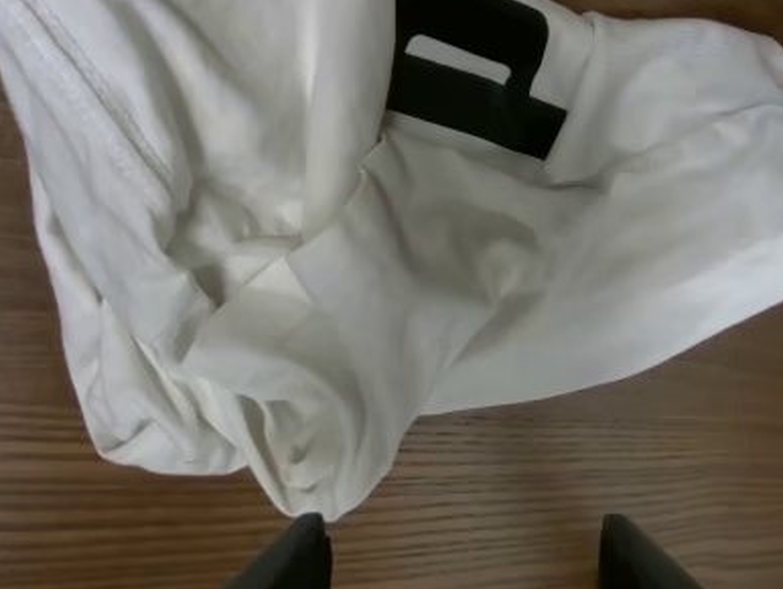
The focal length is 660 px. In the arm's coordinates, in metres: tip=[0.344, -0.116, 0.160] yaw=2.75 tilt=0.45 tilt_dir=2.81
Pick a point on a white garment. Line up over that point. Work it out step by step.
White garment: pixel (335, 271)
Where the gripper would land: (273, 248)
Error right in the picture ≈ 0.019 m
Error up in the picture ≈ -0.009 m
Picture right, in the arm's axes = (cos(yaw), sin(yaw)) = (cos(2.75), sin(2.75)) = (-0.924, 0.382)
Picture up, in the arm's axes = (-sin(yaw), cos(yaw)) = (-0.382, -0.924)
Move = error right · picture right + error up · picture up = 0.019 · (-0.924, 0.382) + (-0.009) · (-0.382, -0.924) = (-0.014, 0.016) m
Goal = tip + move = (0.344, -0.116) + (-0.014, 0.016) = (0.330, -0.100) m
Length of the move = √((-0.014)² + 0.016²) = 0.021 m
Already lined up (within 0.02 m)? 0.021 ≥ 0.02, so no
